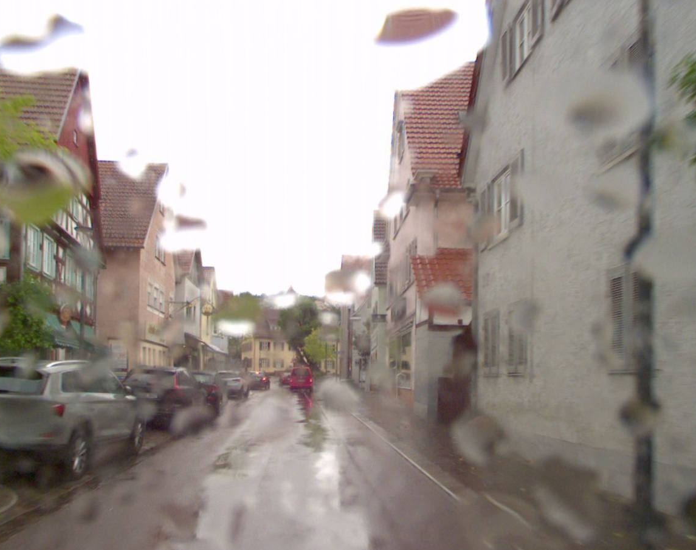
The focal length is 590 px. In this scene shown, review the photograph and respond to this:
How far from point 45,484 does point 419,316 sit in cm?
1379

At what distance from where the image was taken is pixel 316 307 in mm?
72460

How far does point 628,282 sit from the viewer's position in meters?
7.14

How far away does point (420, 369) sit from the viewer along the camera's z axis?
1863 cm

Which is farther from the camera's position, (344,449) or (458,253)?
(458,253)

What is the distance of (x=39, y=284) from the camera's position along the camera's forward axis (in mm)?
16216

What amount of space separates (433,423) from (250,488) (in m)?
9.83

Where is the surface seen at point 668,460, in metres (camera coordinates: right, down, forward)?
(3.24, 1.89, 6.12)

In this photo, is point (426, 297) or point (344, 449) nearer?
point (344, 449)

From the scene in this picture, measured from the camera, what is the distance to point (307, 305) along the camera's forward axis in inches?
2815

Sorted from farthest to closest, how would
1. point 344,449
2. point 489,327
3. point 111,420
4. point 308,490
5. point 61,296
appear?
1. point 61,296
2. point 489,327
3. point 344,449
4. point 111,420
5. point 308,490

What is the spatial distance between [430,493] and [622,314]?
3.06 m

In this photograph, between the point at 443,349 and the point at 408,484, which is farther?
the point at 443,349

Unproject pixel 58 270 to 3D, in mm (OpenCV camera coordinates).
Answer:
(-10038, -145, 19692)

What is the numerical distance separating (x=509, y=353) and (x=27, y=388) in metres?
7.84

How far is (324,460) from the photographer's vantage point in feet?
31.5

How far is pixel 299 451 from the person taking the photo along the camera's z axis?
424 inches

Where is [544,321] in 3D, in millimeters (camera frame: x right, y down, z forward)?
(2949, 743, 9326)

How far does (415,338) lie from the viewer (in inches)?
770

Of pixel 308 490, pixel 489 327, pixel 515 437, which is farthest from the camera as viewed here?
pixel 489 327

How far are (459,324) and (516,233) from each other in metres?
7.12

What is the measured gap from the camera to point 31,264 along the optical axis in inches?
678

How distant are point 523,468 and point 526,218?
4.08 meters
